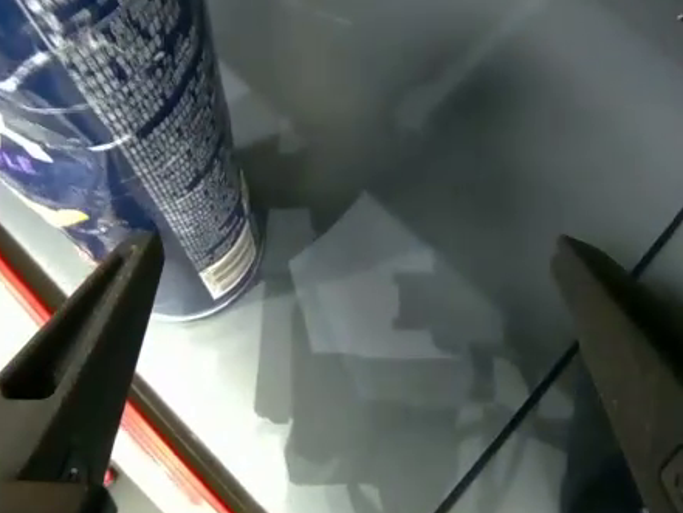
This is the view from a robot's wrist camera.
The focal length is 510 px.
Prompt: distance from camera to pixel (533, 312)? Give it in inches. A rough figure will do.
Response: Roughly 9 inches.

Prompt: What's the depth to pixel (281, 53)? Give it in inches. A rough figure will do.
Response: Roughly 10 inches.

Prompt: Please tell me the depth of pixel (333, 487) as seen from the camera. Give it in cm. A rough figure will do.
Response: Roughly 19 centimeters.

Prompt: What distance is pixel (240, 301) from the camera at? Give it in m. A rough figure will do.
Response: Roughly 0.21 meters.

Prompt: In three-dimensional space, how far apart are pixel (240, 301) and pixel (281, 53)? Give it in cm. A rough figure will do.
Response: Roughly 13 centimeters.

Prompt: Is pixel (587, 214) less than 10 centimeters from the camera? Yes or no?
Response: No.

